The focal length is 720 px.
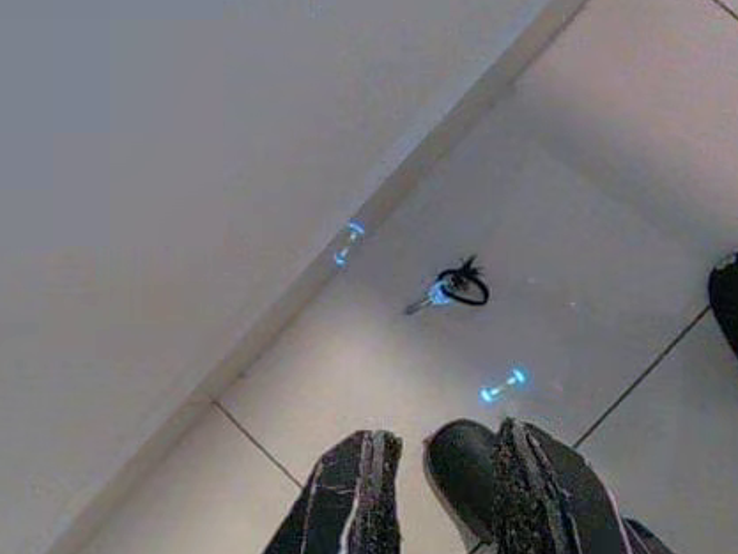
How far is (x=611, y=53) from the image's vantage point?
0.704 meters

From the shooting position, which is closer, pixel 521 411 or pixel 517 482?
pixel 517 482

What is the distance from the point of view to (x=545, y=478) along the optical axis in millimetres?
88

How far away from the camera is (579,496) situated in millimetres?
85

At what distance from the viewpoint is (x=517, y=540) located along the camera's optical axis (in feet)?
0.302

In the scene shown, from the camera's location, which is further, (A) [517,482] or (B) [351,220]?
(B) [351,220]

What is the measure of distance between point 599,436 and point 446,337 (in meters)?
0.168

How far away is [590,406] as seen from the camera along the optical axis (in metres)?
0.667

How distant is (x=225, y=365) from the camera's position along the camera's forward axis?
2.010 feet

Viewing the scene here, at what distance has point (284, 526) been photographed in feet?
0.271

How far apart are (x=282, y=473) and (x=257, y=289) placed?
22.1 centimetres

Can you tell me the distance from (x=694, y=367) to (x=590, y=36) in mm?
326

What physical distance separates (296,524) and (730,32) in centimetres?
75.3

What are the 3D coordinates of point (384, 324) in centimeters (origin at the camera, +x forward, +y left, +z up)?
(68.2, -1.5, -4.6)

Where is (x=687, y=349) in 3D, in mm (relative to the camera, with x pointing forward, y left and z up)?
(673, -294, -68)

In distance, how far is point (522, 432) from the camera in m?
0.101

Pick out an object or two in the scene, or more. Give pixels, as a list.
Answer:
- black ring (452, 285)
